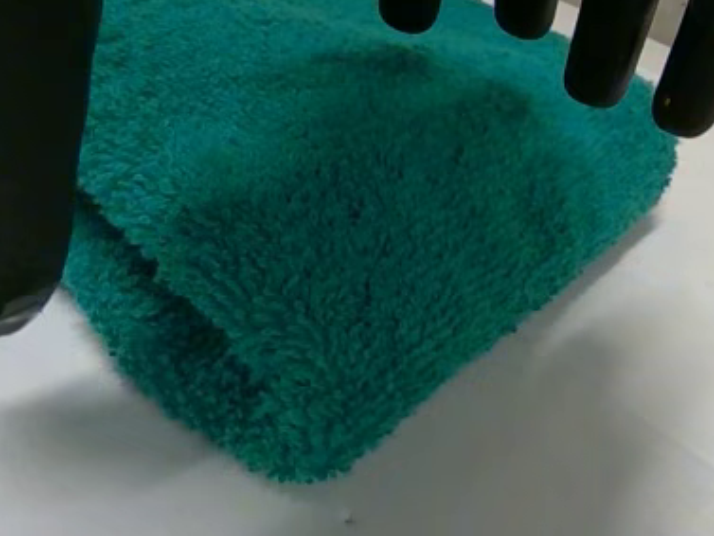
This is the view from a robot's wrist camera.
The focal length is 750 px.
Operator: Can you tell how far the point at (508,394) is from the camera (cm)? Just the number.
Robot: 16.5
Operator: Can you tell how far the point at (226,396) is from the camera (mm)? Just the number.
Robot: 130
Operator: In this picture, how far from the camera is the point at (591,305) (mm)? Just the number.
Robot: 206
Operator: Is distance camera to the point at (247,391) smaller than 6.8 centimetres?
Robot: No.
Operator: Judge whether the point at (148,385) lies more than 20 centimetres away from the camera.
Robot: No.
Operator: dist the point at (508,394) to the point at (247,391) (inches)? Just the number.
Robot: 2.5
